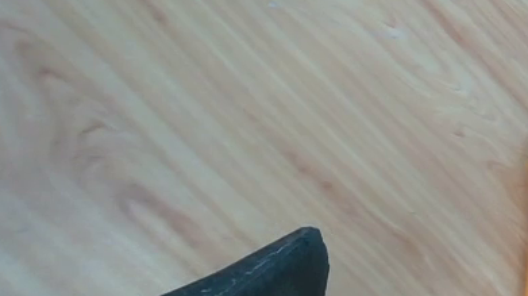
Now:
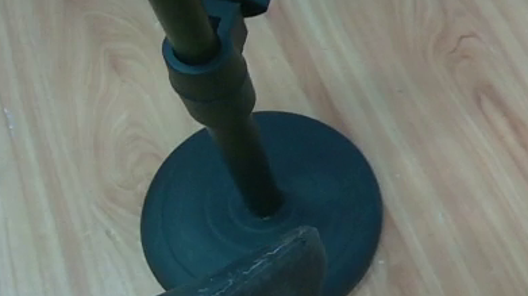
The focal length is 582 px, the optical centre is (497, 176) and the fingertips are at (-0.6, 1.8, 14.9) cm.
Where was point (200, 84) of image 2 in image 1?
out of view
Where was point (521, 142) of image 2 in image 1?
[188, 240]
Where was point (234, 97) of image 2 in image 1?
out of view
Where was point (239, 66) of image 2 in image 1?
out of view
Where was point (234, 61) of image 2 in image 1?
out of view
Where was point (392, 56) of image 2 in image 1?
out of view
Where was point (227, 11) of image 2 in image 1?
out of view
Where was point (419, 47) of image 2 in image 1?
[30, 165]
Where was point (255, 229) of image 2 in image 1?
out of view
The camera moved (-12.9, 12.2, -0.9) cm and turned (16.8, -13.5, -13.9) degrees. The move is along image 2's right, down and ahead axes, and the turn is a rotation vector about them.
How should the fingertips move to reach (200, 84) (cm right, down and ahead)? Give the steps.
Match in image 1: out of view, so can't triangulate
Depth ≈ 17.9 cm
Right of the camera = (x − centre x) × depth ÷ focal length = (200 − 497) × 17.9 ÷ 582 = -9.1 cm
Down from the camera = (y − centre y) × depth ÷ focal length = (84 − 176) × 17.9 ÷ 582 = -2.8 cm
Offset = (right, down, depth) − fingertips = (-9.1, -2.8, 17.9) − (-0.6, 1.8, 14.9) = (-8.5, -4.6, 3.0) cm
Between the fingers? no
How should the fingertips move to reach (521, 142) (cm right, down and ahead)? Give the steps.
Match in image 1: (188, 240)
Lens distortion: small
Without the rotation = (188, 240) rotated by (-16.8, 13.5, 13.9) degrees = (308, 348)
Parallax in x = 308 − 521 = -213 px
Pixels from centre = 308 − 497 = -189 px
Depth = (focal length × move right − pixels from centre × move ahead) ÷ parallax = (582 × (-12.9) − (-189) × (-0.9)) ÷ (-213) = (-7507.8 − 170.1) ÷ (-213) = -7677.9 ÷ (-213) = 36.0 cm
Right of the camera = (x − centre x) × depth ÷ focal length = (521 − 497) × 36.0 ÷ 582 = 1.5 cm
Down from the camera = (y − centre y) × depth ÷ focal length = (142 − 176) × 36.0 ÷ 582 = -2.1 cm
Offset = (right, down, depth) − fingertips = (1.5, -2.1, 36.0) − (-0.6, 1.8, 14.9) = (2.1, -3.9, 21.1) cm
Between the fingers? no
